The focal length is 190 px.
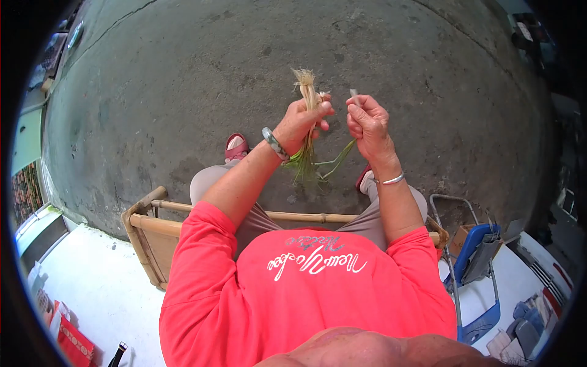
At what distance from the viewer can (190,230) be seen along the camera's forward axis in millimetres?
264

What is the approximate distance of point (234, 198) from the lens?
298 millimetres

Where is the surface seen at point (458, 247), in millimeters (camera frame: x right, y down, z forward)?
(1181, 450, 998)

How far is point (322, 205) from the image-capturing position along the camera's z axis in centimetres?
86.9

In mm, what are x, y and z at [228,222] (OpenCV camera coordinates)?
(-123, 60, 299)

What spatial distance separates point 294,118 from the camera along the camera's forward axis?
0.919 feet

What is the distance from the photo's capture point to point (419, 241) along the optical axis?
0.299 meters

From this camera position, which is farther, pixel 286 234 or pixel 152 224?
pixel 152 224

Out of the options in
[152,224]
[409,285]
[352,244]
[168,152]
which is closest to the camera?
[409,285]

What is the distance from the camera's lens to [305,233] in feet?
0.975

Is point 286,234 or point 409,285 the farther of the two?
point 286,234

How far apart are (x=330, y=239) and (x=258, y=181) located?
152 millimetres

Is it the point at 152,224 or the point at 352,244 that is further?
the point at 152,224

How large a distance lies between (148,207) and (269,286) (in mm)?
808

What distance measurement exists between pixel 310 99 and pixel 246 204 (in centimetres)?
20.8

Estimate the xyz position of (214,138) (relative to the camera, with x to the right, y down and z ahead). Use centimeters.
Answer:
(-36.6, -20.7, 72.3)

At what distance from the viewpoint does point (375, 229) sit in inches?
16.47

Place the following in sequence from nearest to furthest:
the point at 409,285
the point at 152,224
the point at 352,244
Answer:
1. the point at 409,285
2. the point at 352,244
3. the point at 152,224

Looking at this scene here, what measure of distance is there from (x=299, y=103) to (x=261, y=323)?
0.329 m

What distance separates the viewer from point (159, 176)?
77.7cm

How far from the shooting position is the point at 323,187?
836 mm

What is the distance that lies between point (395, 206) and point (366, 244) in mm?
94

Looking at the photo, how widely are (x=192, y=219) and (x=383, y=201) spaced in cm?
34.8
